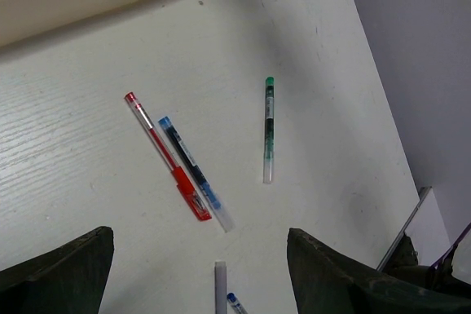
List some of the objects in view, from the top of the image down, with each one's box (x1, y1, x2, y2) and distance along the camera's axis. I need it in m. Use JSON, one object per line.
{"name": "green pen", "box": [263, 77, 274, 184], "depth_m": 0.409}
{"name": "red pen", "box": [125, 92, 211, 221], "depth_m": 0.328}

